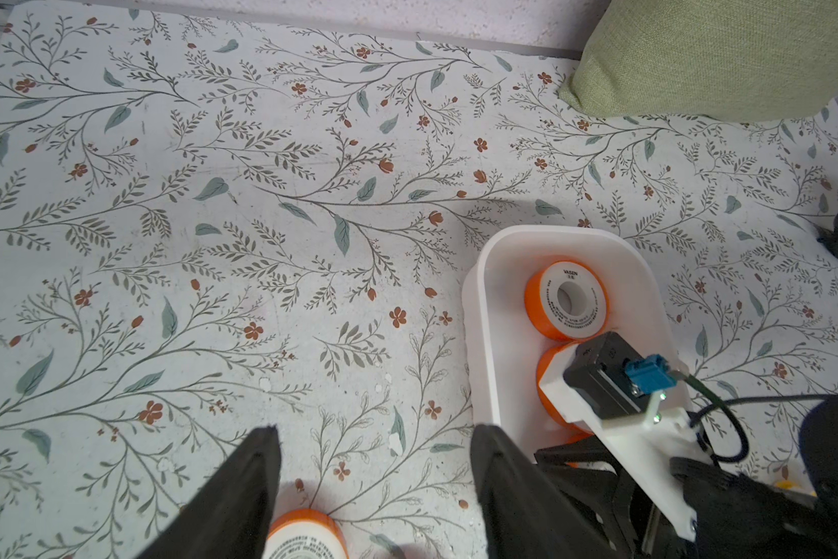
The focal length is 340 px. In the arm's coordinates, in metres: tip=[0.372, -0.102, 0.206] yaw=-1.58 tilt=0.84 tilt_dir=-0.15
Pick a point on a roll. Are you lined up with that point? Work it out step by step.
Roll: at (565, 298)
Going straight down, the gripper lands at: (348, 407)
Gap right in the picture ≈ 0.200 m
Gap up in the picture ≈ 0.089 m
Picture right, in the arm's axes = (cos(yaw), sin(yaw)) = (cos(-1.58), sin(-1.58)) = (-0.009, -1.000)
Picture up, in the arm's axes = (-sin(yaw), cos(yaw)) = (1.000, -0.009)
Move = gap right × picture right + gap up × picture up = 0.200 × (-0.009, -1.000) + 0.089 × (1.000, -0.009) = (0.087, -0.201) m
New position = tip + move = (0.372, -0.102) + (0.087, -0.201) = (0.459, -0.303) m
Length of the move = √(0.087² + (-0.201)²) = 0.219 m
Lined up (within 0.02 m)? 0.219 ≥ 0.02, so no
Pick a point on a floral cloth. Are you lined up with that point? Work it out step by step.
Floral cloth: at (220, 205)
Going straight down, the gripper lands at: (348, 407)
Gap right in the picture ≈ -0.124 m
Gap up in the picture ≈ 0.163 m
Picture right, in the arm's axes = (cos(yaw), sin(yaw)) = (cos(-1.58), sin(-1.58)) = (-0.009, -1.000)
Picture up, in the arm's axes = (-sin(yaw), cos(yaw)) = (1.000, -0.009)
Move = gap right × picture right + gap up × picture up = -0.124 × (-0.009, -1.000) + 0.163 × (1.000, -0.009) = (0.164, 0.123) m
New position = tip + move = (0.372, -0.102) + (0.164, 0.123) = (0.536, 0.021) m
Length of the move = √(0.164² + 0.123²) = 0.205 m
Lined up (within 0.02 m)? 0.205 ≥ 0.02, so no
